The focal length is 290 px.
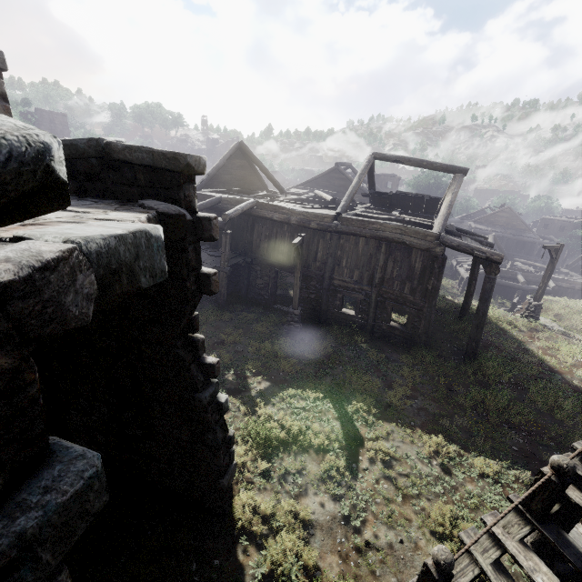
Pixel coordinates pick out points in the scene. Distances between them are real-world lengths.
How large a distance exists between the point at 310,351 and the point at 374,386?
3123mm

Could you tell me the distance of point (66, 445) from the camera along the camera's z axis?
149cm

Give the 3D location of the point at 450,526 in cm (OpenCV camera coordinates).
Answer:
(357, 528, 651)

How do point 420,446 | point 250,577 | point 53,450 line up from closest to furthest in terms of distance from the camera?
point 53,450, point 250,577, point 420,446

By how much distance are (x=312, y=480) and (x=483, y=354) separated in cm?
991

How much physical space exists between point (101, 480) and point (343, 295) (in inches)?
547

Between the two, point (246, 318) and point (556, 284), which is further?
point (556, 284)

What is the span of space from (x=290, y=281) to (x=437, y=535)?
640 inches

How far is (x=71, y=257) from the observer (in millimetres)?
1524

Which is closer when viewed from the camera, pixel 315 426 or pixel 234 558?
pixel 234 558

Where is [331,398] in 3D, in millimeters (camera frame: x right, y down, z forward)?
(1410, 3755, 10141)

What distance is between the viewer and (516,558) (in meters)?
4.35

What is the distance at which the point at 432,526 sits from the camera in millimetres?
6648

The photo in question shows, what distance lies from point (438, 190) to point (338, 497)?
6041 cm

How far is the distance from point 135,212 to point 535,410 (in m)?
13.7

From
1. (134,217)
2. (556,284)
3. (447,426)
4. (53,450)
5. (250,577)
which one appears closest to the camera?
(53,450)

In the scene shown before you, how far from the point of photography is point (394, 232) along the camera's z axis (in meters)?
12.9

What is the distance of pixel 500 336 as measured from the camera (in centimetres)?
1549

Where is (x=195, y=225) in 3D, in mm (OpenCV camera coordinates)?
(-1388, -963, 4250)

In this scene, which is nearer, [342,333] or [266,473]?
[266,473]

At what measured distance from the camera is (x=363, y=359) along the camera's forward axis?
12539 mm

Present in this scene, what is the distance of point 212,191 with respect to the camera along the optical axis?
18.9 m

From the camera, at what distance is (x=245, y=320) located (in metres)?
14.8
